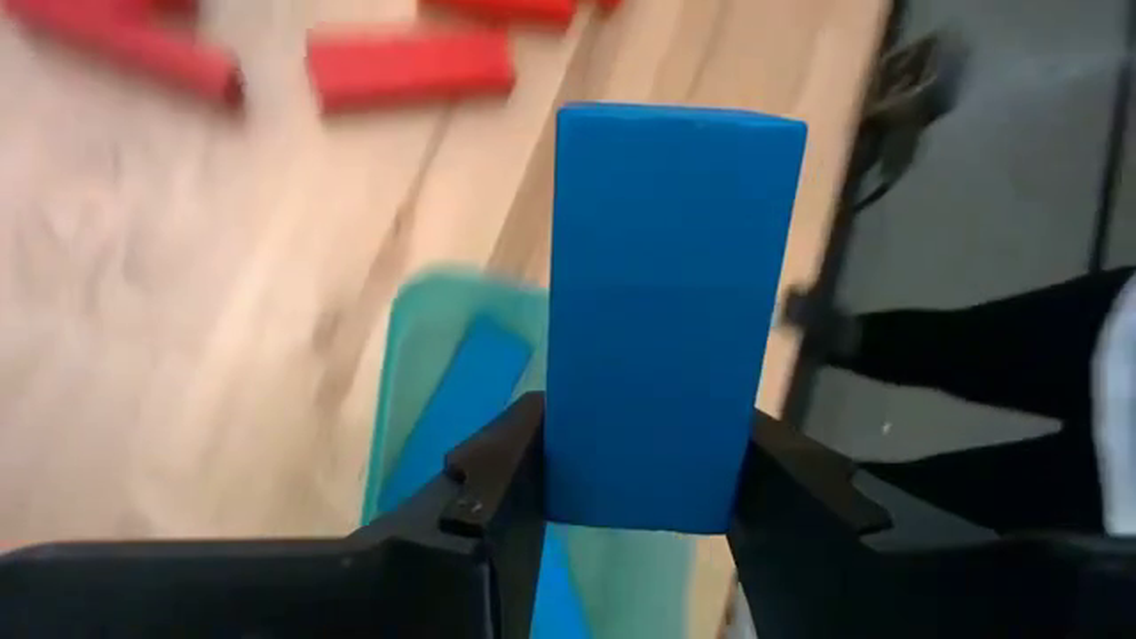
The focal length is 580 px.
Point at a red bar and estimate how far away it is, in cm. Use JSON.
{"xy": [384, 70], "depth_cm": 25.3}
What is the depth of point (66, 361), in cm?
21.6
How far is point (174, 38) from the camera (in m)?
0.22
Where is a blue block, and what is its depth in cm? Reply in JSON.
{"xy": [677, 176], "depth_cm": 7.2}
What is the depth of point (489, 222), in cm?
28.0
